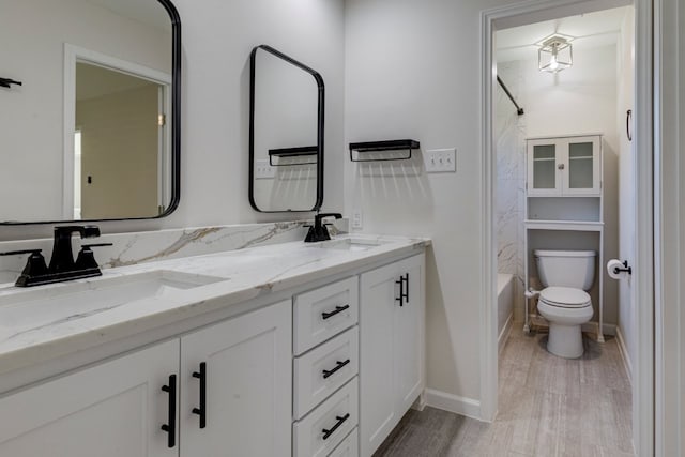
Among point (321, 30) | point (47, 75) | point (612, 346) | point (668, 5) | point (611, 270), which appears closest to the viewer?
point (47, 75)

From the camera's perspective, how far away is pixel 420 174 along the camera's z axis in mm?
2105

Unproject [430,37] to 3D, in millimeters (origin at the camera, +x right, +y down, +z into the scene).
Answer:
(469, -1011, 2066)

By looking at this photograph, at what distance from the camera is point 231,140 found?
1.61 m

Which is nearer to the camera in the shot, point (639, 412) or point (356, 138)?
point (639, 412)

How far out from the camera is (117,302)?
1037 millimetres

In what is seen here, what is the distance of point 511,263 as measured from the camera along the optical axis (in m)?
3.58

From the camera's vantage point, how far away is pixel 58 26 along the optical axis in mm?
1074

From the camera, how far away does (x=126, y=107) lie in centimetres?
124

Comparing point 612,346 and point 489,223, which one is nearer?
point 489,223

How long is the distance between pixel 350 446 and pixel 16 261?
1.17 metres

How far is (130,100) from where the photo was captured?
1.25 m

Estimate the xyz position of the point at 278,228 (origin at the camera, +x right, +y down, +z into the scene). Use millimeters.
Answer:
(-301, 0, 1842)

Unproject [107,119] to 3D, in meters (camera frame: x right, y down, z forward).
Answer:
(-0.72, -0.33, 1.19)

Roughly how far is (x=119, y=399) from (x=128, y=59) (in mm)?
1062

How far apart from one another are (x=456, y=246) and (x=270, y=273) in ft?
4.00

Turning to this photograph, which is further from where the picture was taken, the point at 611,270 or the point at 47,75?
the point at 611,270

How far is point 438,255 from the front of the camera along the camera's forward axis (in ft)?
6.77

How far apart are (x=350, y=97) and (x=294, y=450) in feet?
6.20

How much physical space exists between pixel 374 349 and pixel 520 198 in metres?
2.60

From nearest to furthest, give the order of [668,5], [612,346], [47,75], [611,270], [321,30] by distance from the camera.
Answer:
[47,75], [668,5], [611,270], [321,30], [612,346]

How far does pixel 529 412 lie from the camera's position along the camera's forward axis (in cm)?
203

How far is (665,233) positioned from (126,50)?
202 cm
